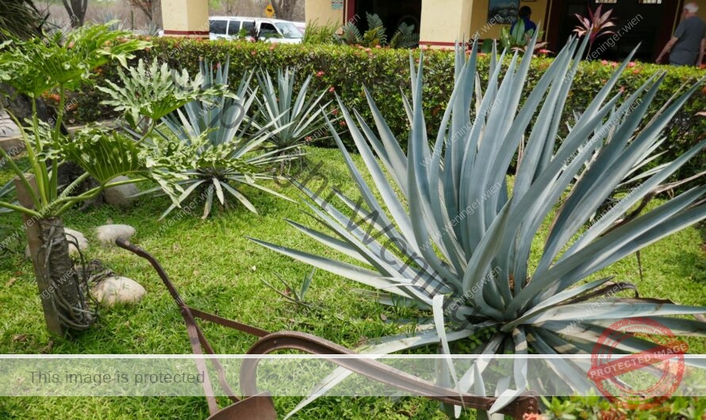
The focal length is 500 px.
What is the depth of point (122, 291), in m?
2.81
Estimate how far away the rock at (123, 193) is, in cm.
432.0
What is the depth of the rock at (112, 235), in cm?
363.7
